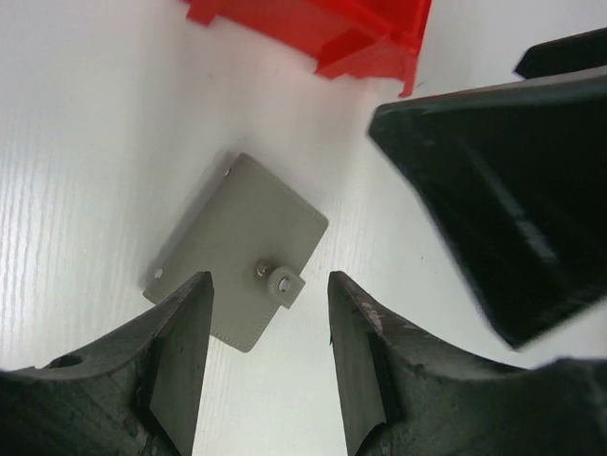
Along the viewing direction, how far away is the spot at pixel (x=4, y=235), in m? 0.204
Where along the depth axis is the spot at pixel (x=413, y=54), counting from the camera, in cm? 22.4
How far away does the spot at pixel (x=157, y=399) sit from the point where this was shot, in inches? 2.9
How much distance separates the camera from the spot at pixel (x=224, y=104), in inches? 9.9
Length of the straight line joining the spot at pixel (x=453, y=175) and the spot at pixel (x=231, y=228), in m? 0.156
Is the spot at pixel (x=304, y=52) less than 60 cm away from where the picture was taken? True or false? true
